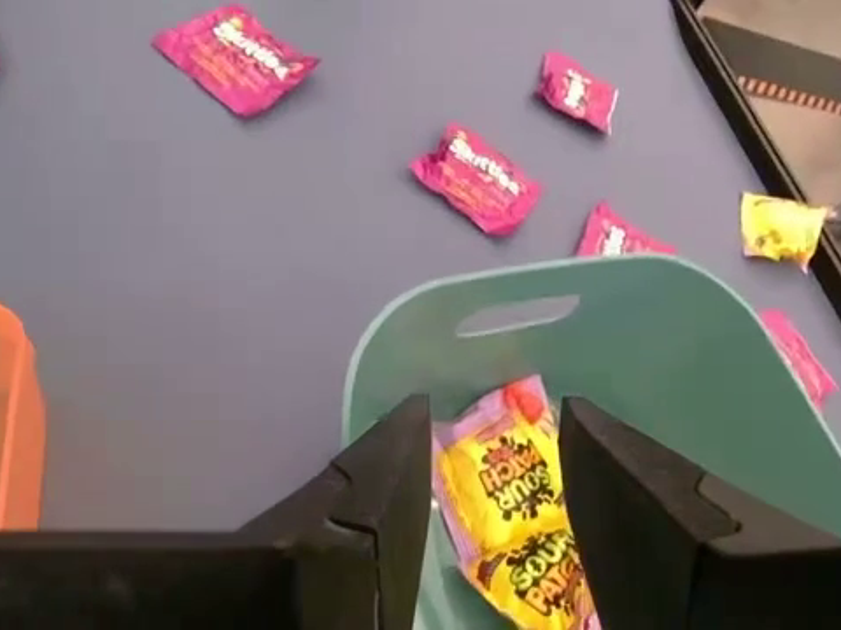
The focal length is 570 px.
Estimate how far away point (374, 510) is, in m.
0.062
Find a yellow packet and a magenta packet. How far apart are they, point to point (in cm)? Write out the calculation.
Yellow packet: pixel (780, 221), depth ≈ 46.8 cm
Magenta packet: pixel (577, 93), depth ≈ 47.7 cm
Offset across the image ≈ 20.0 cm
Depth offset = 47.7 − 46.8 = 0.9 cm
Total distance = √(offset across the image² + depth offset²) = √(20.0² + 0.9²) = 20.0 cm
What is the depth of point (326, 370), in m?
0.293
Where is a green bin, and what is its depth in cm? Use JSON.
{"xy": [659, 349], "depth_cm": 27.0}
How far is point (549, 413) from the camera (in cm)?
30.2
